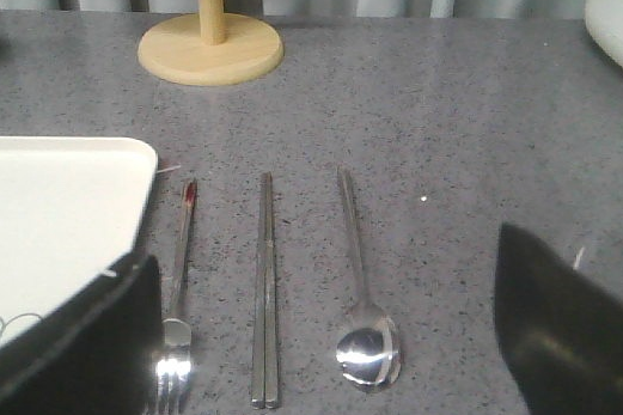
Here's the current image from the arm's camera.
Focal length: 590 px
[request] Which direction, left or right, aligns the end effector with the silver fork?
[reply] left
[request] With 10 inches more along my pointing direction, would I still be short of the silver fork? True or false?
[reply] false
[request] on the wrist cam picture how far up or down is the silver fork from where the fingers aim
[reply] 6.3 inches down
